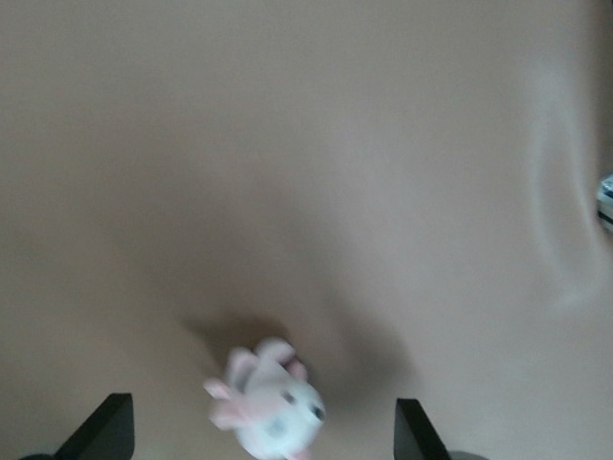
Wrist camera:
The approach depth from the fingertips to the small pale pink puppy plush is about 36.2 cm.
